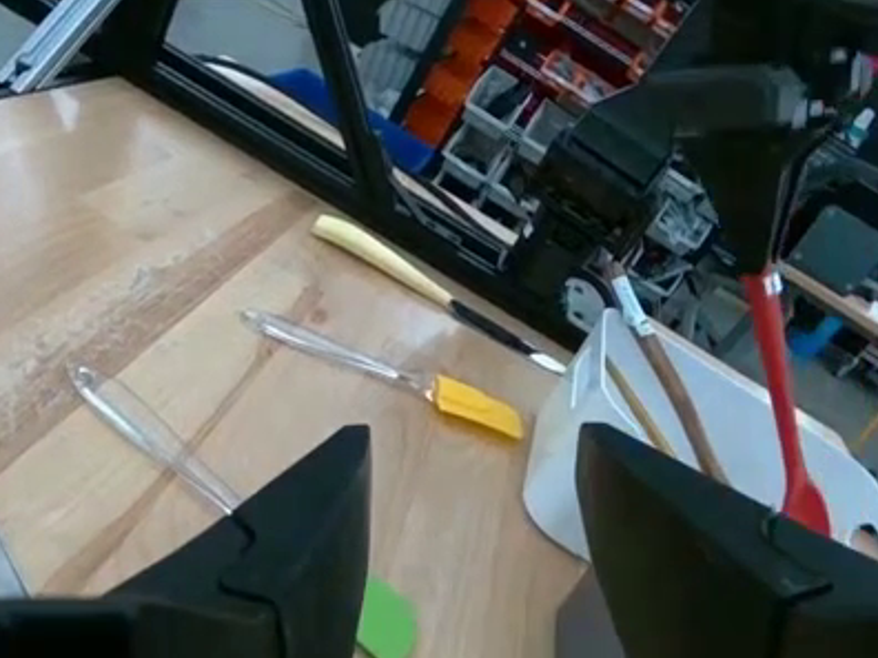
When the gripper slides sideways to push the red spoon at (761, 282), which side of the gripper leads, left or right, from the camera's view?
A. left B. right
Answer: B
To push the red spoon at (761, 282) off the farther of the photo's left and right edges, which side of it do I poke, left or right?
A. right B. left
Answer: A
